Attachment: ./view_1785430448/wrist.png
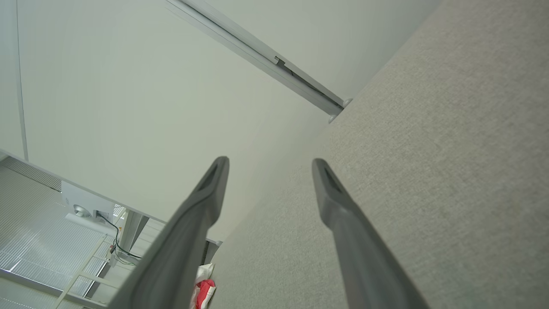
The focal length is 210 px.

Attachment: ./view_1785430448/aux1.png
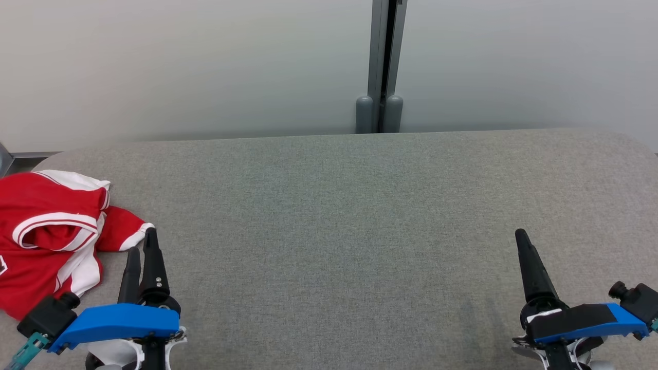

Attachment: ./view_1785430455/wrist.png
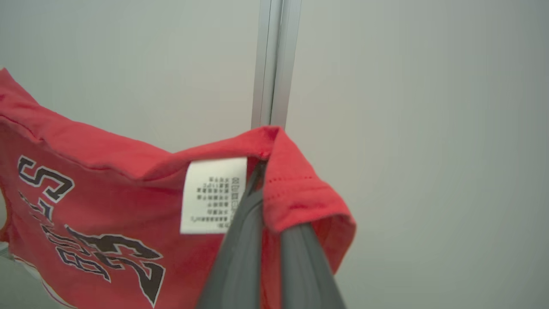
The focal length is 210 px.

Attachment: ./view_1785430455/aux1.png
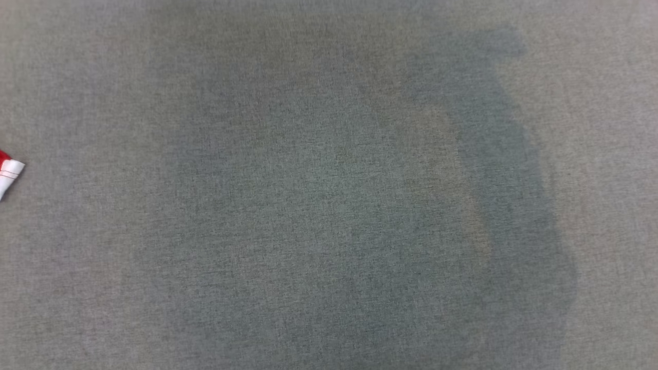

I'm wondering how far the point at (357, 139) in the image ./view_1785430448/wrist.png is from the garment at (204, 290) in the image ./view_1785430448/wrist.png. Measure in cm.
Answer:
approximately 49.9 centimetres
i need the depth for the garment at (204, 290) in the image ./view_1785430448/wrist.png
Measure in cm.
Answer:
approximately 50.0 centimetres
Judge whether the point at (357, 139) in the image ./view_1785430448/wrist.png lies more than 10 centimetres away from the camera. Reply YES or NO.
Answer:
YES
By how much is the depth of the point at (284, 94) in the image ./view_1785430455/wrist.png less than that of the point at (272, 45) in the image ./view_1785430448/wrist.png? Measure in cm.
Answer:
20.4 centimetres
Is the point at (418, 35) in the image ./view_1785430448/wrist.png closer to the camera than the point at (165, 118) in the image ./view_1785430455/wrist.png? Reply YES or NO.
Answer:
YES
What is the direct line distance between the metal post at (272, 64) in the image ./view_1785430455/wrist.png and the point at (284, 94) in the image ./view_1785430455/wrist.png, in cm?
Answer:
approximately 5.8 centimetres
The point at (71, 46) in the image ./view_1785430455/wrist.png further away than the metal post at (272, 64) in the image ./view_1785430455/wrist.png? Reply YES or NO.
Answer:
YES
